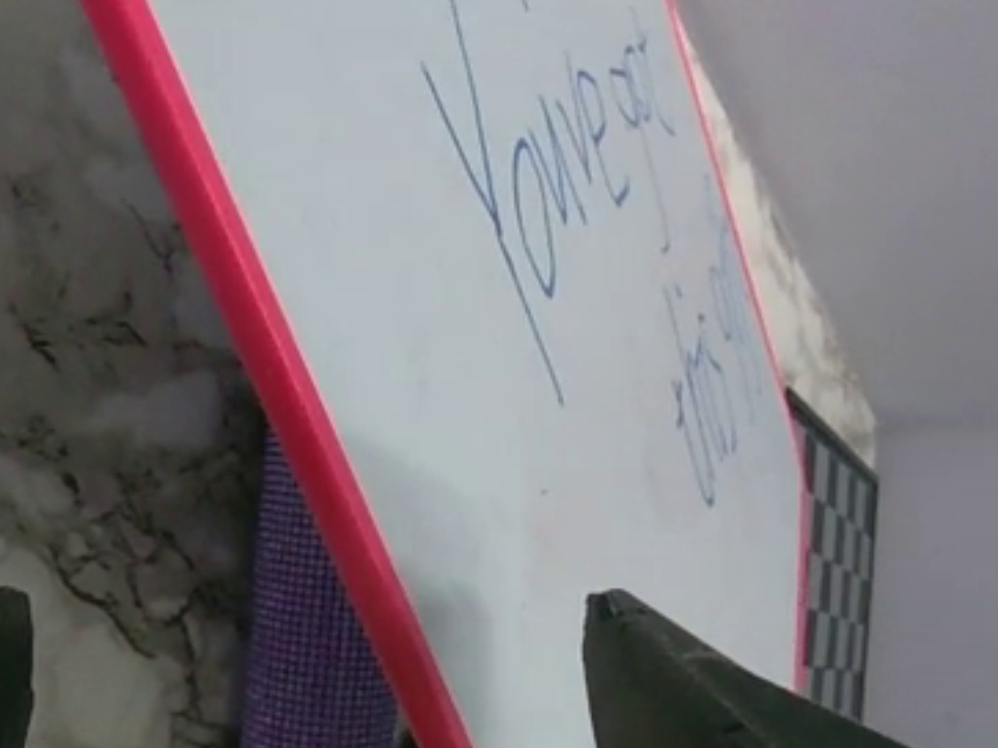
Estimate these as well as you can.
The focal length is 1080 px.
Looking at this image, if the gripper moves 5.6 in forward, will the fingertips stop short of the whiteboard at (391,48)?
no
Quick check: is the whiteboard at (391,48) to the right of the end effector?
yes
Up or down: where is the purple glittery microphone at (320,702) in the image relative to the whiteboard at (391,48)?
down
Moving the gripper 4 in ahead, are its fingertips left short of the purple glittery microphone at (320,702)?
no
